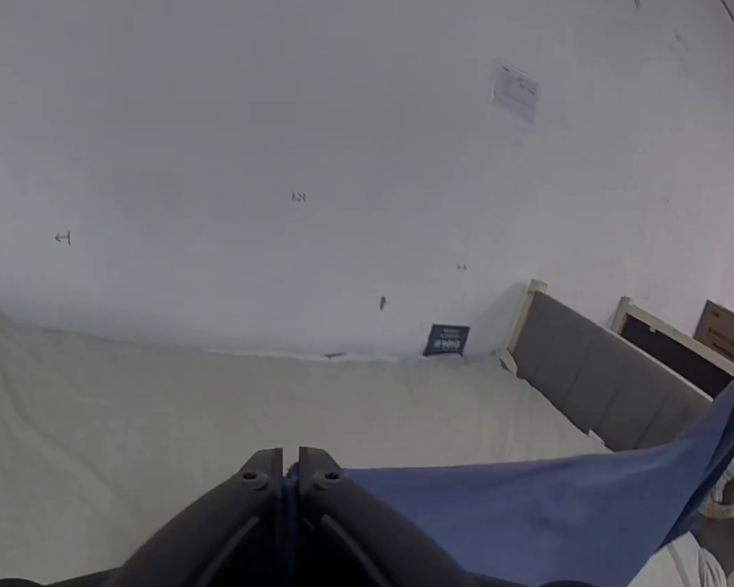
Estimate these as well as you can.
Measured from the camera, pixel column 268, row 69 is 0.90 metres away.
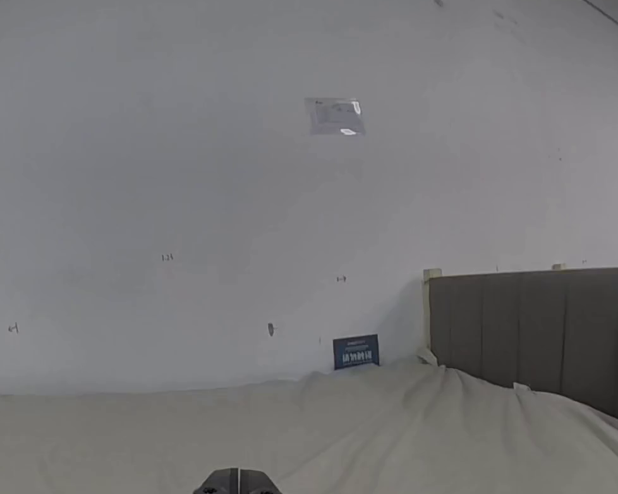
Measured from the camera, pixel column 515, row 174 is 1.60 metres away.
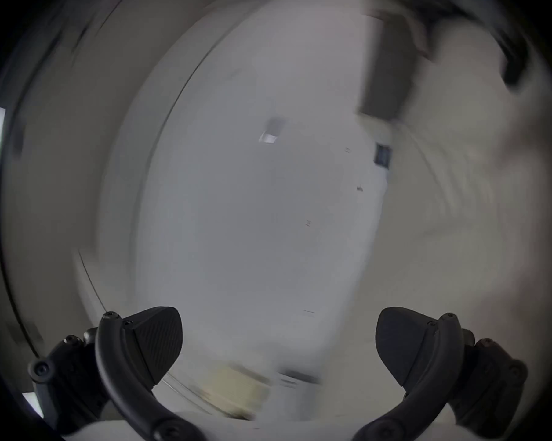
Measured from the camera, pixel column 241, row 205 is 1.39 metres away.
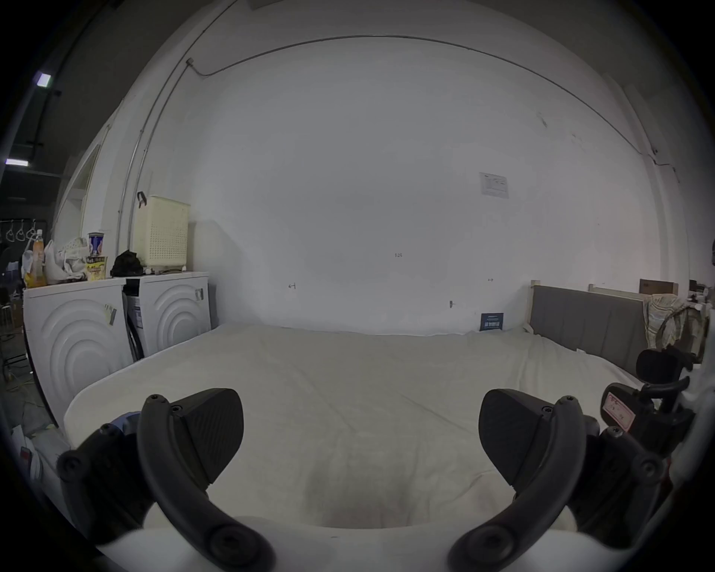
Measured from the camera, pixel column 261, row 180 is 1.25 metres away.
